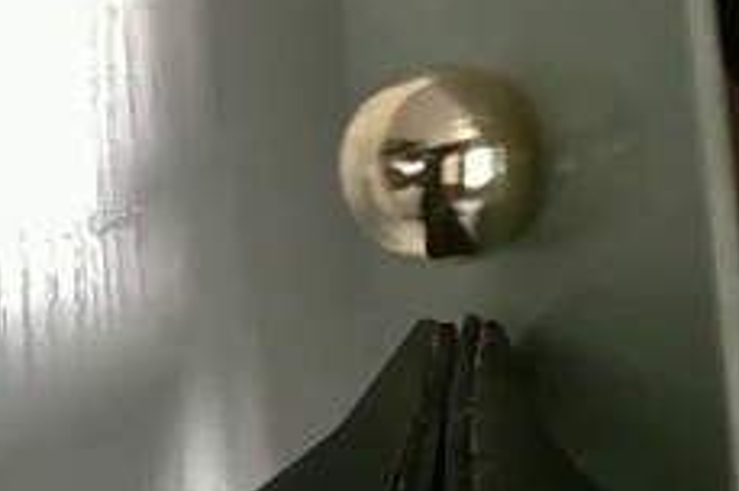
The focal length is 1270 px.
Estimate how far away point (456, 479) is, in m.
0.097
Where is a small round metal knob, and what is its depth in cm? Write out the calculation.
Location: (446, 166)
Edge pixels: (340, 164), (543, 164)
Span in the image = 543 - 340 = 203 px
Real span: about 2.3 cm
Depth = focal length * real span / span in the image = 1270 * 2.3 / 203 = 14.4 cm
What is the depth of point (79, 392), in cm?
17.6
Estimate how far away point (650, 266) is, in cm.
11.2
